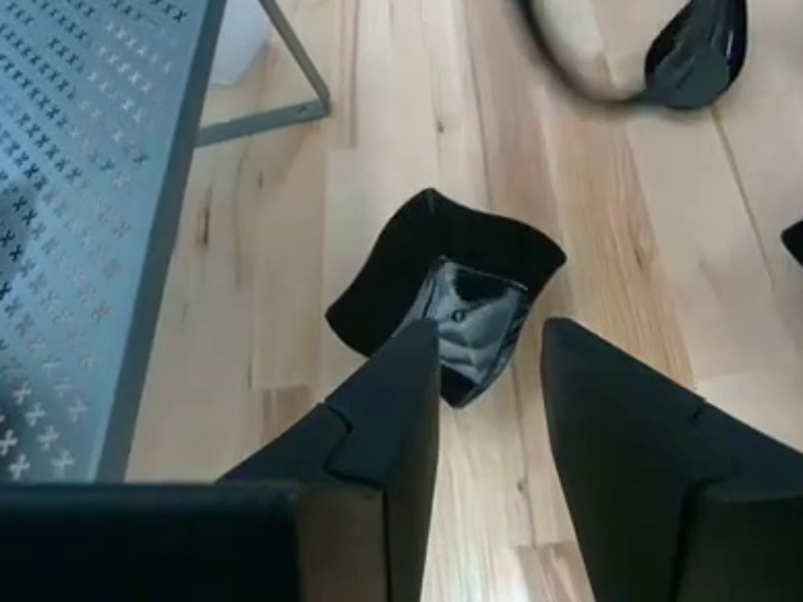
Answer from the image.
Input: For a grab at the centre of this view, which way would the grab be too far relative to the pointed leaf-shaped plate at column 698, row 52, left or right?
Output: left
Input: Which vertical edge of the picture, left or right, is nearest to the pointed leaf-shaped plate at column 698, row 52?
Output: right
